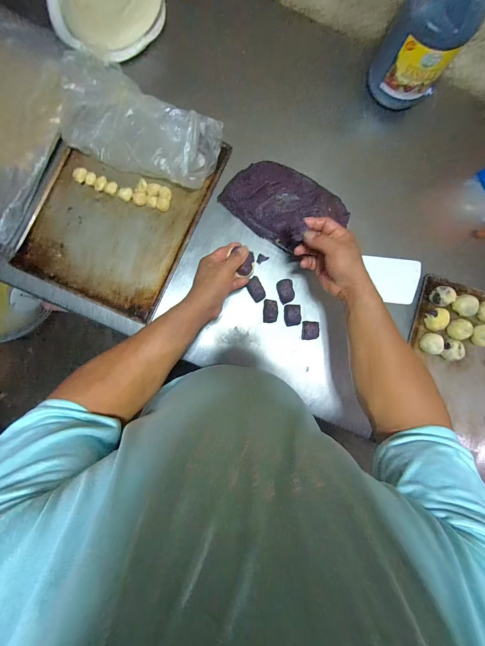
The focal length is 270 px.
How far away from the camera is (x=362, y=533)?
0.19 meters

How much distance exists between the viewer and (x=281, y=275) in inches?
24.61

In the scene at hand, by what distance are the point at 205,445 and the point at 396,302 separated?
23.90 inches

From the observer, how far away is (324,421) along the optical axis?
0.60 meters

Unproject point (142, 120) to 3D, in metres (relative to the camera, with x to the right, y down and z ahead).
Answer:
(-0.198, -0.403, 0.544)

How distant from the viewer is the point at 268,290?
2.030 ft

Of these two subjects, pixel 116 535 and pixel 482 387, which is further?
pixel 482 387

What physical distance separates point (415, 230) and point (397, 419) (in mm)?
735

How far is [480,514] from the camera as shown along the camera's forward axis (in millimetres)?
238

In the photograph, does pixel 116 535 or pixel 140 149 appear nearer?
pixel 116 535

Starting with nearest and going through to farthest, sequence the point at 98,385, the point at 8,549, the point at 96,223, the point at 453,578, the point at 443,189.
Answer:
the point at 8,549
the point at 453,578
the point at 98,385
the point at 96,223
the point at 443,189

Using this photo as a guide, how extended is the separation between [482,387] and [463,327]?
0.517 ft

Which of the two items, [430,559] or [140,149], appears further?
[140,149]

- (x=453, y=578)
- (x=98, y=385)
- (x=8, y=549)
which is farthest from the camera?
(x=98, y=385)

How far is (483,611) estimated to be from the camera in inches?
6.35

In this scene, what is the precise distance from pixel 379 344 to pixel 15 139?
2.606 feet

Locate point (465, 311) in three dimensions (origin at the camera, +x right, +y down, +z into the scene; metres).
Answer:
(0.505, -0.025, 0.620)

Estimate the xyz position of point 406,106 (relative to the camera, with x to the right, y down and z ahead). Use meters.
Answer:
(0.389, -0.513, 0.648)

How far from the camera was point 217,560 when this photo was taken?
6.18 inches

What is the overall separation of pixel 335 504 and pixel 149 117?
693 mm

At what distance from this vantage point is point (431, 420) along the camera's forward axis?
1.167 feet

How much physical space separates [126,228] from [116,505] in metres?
0.57

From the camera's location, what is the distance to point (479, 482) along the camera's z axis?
29.2cm
